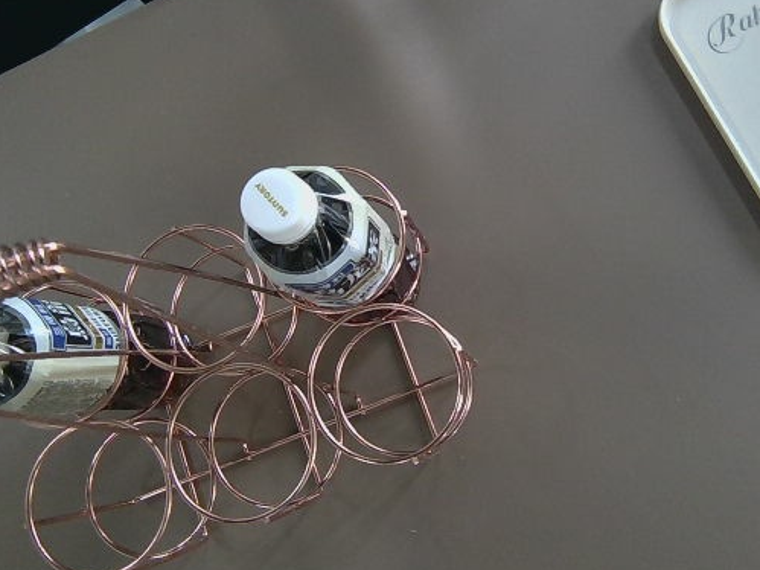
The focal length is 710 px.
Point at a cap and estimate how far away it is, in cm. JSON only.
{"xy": [281, 204], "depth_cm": 30.2}
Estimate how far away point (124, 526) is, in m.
0.51
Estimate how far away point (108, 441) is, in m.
0.51
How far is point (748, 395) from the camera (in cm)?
46.5
